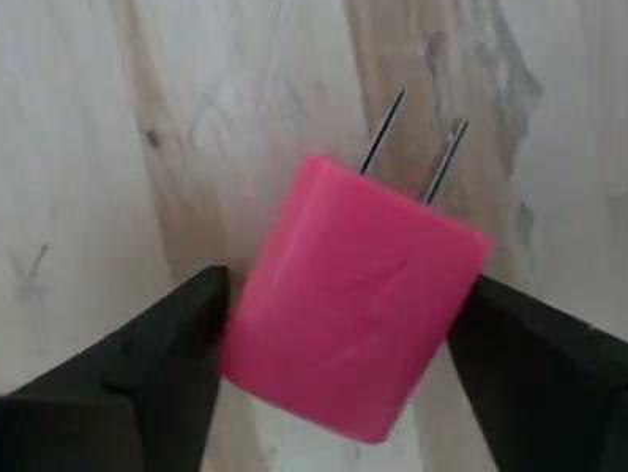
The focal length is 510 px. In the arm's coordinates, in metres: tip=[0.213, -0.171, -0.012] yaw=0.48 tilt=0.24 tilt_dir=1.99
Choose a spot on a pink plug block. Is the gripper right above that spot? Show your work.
Pink plug block: at (366, 269)
Spot straight below the gripper: (332, 282)
Error right in the picture ≈ 0.004 m
Error up in the picture ≈ 0.009 m
Picture right, in the arm's axes = (cos(yaw), sin(yaw)) = (cos(0.48), sin(0.48)) = (0.887, 0.462)
Picture up, in the arm's axes = (-sin(yaw), cos(yaw)) = (-0.462, 0.887)
Move = error right × picture right + error up × picture up = 0.004 × (0.887, 0.462) + 0.009 × (-0.462, 0.887) = (-0.001, 0.010) m
Goal = tip + move = (0.213, -0.171) + (-0.001, 0.010) = (0.212, -0.161) m
Distance to move = √((-0.001)² + 0.010²) = 0.010 m
Lined up (within 0.02 m)? 0.010 < 0.02, so yes
